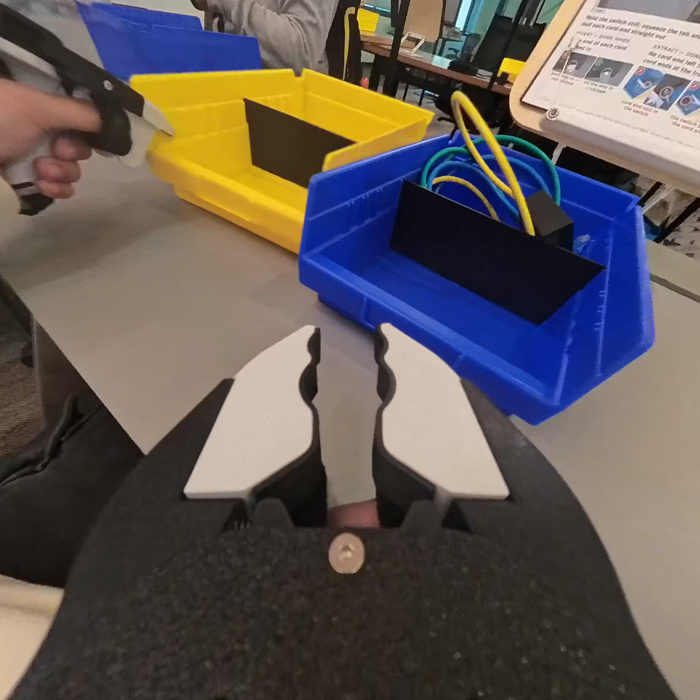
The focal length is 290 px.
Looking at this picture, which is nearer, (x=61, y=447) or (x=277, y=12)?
(x=61, y=447)

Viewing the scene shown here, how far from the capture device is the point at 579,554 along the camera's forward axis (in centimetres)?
5.3

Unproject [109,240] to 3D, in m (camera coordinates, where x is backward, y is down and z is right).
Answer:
(-0.276, -0.103, -0.226)

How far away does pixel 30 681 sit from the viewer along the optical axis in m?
0.04

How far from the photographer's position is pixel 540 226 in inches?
10.16

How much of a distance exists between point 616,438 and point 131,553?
12.12 inches

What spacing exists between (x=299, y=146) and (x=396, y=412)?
15.86 inches

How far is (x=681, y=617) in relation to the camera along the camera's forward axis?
6.30 inches

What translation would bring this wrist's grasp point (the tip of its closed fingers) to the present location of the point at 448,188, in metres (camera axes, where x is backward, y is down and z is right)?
(-0.242, -0.202, 0.130)

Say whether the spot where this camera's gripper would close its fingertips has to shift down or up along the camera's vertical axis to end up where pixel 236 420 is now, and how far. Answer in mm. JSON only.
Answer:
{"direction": "down", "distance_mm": 28}

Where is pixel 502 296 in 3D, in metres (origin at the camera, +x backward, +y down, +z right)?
(-0.302, -0.055, 0.157)

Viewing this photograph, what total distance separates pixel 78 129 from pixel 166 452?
0.30 metres

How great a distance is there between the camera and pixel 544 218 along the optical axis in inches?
10.21

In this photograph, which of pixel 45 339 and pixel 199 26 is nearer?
pixel 45 339

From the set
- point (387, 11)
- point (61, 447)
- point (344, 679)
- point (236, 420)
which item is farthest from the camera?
point (387, 11)

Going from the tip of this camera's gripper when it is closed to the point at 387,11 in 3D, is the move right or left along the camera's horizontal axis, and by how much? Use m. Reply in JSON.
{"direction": "right", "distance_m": 0.490}

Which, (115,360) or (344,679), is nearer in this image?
(344,679)

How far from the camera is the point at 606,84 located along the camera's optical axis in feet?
1.18

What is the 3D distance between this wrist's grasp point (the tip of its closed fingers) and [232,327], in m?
0.13

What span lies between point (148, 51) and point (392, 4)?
2395mm

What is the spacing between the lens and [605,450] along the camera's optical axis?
22.1 centimetres

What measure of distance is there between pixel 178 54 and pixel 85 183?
487 mm

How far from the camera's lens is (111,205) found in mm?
312

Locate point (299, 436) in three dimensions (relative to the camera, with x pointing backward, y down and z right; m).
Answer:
(-0.074, 0.022, -0.013)

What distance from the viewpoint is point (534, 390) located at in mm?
178

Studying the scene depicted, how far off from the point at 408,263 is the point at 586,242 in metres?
0.21

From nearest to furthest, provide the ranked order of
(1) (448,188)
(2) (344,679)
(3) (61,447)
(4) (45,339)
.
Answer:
(2) (344,679) < (3) (61,447) < (1) (448,188) < (4) (45,339)
